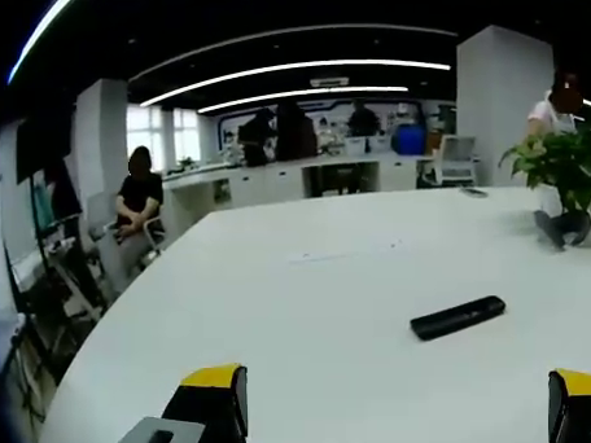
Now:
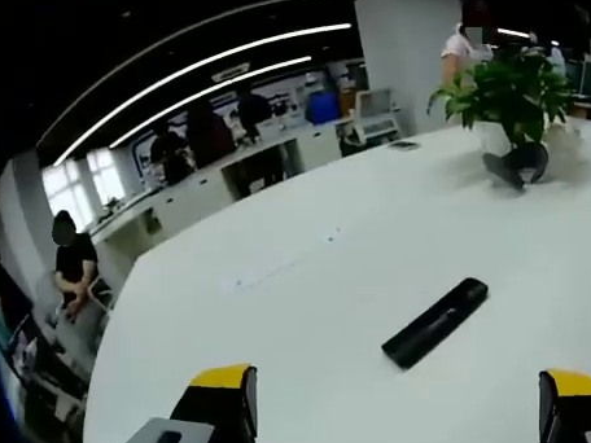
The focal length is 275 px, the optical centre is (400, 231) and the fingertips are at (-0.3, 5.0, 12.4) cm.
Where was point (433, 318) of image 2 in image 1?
[457, 313]
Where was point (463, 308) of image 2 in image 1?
[482, 314]
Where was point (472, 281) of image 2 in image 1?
[495, 299]
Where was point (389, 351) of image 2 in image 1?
[414, 326]
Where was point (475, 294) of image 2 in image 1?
[494, 308]
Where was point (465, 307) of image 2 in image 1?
[485, 314]
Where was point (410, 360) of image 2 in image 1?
[429, 336]
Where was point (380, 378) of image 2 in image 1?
[401, 346]
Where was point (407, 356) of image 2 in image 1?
[428, 333]
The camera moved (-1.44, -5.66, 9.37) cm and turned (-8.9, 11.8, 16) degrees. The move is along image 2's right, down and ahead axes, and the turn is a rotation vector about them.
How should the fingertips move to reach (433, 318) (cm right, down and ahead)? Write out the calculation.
Match in image 1: (457, 313)
Lens distortion: small
Corrected for the turn = (457, 313) rotated by (8.9, -11.8, -16) degrees = (413, 257)
Disparity in y = 257 - 318 = -61 px
Pixels from centre = 257 - 231 = 26 px
Depth = (focal length · move down - pixels from centre · move ahead) / disparity = (275 · (-5.66) - 26 · 9.37) / (-61) = (-1556.5 - 243.62) / (-61) = -1800.12 / (-61) = 29.5 cm
Right of the camera ≈ 3.8 cm
Down from the camera ≈ 9.7 cm
Offset = (right, down, depth) - fingertips = (3.8, 9.7, 29.5) - (-0.3, 5.0, 12.4) = (4.1, 4.7, 17.1) cm
Is that point where the fingertips would close? no
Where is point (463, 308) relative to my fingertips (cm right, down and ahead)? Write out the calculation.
Match in image 1: (482, 314)
Lens distortion: small
Corrected for the turn = (482, 314) rotated by (8.9, -11.8, -16) degrees = (435, 251)
Disparity in y = 251 - 308 = -57 px
Pixels from centre = 251 - 231 = 20 px
Depth = (focal length · move down - pixels from centre · move ahead) / disparity = (275 · (-5.66) - 20 · 9.37) / (-57) = (-1556.5 - 187.4) / (-57) = -1743.9 / (-57) = 30.6 cm
Right of the camera ≈ 7.4 cm
Down from the camera ≈ 9.0 cm
Offset = (right, down, depth) - fingertips = (7.4, 9.0, 30.6) - (-0.3, 5.0, 12.4) = (7.7, 4.0, 18.2) cm
Is that point where the fingertips would close? no
